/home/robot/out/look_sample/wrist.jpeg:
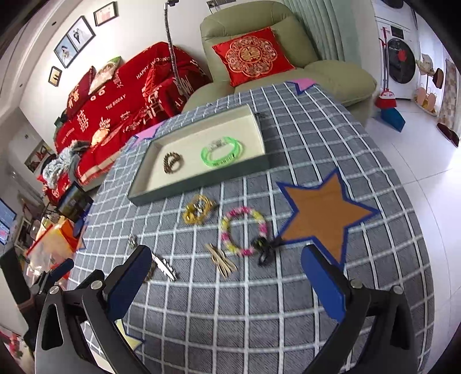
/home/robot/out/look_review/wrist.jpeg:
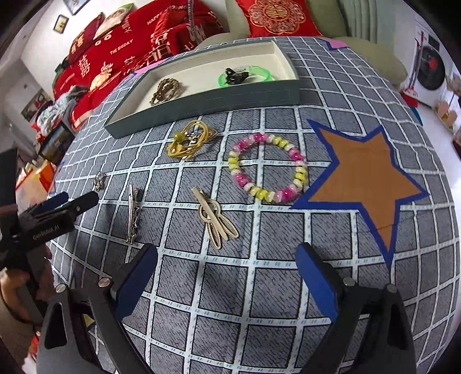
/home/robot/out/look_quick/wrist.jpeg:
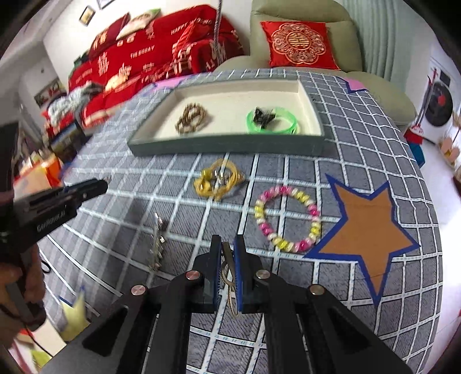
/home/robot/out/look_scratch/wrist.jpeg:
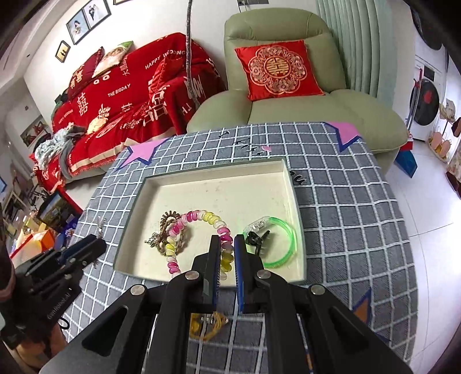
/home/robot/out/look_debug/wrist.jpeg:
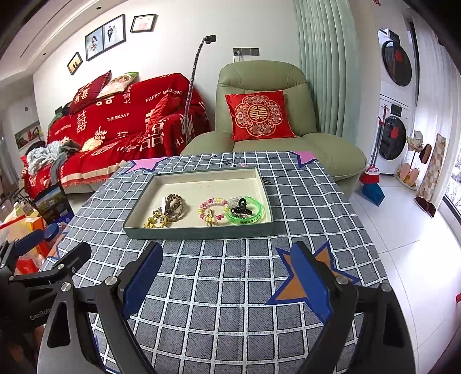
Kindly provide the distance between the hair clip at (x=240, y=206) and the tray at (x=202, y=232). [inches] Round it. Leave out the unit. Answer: 4
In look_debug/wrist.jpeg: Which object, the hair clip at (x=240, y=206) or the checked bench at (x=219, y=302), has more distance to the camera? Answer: hair clip
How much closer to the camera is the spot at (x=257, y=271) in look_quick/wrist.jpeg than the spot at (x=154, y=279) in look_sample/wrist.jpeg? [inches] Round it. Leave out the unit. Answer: 6
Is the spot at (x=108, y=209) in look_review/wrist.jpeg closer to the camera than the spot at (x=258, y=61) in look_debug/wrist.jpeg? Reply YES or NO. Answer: YES
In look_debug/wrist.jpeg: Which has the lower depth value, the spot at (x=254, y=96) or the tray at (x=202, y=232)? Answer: tray at (x=202, y=232)
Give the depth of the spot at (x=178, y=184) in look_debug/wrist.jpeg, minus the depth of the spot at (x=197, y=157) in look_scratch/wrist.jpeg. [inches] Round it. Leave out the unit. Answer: 3
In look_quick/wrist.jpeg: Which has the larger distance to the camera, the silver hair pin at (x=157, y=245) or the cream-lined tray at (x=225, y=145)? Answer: cream-lined tray
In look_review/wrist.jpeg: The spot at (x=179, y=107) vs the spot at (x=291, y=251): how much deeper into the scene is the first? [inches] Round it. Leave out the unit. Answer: 3
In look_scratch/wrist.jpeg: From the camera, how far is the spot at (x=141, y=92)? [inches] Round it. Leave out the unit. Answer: 48
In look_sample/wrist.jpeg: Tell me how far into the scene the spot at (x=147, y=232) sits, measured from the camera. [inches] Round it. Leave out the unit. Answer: 12
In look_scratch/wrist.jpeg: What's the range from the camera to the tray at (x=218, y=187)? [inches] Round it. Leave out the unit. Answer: 13
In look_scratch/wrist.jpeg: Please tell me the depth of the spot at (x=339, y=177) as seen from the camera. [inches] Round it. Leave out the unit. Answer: 11
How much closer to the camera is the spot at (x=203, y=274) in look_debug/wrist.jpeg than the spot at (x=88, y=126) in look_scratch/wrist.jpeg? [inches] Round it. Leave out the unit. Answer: 46
